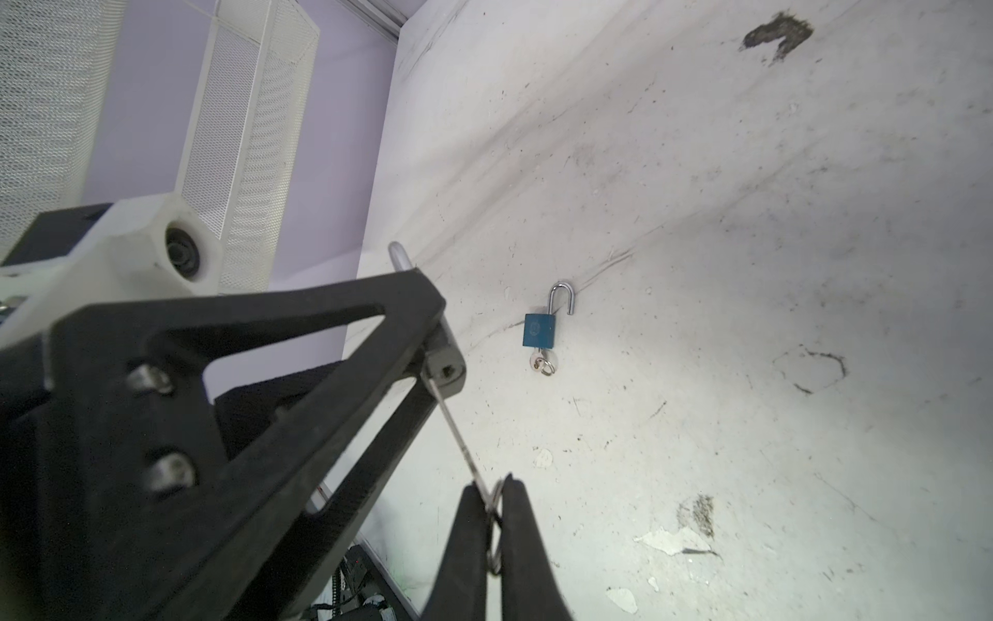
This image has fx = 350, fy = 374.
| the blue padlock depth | 26.5 cm. |
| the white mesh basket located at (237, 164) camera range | 35.8 cm. |
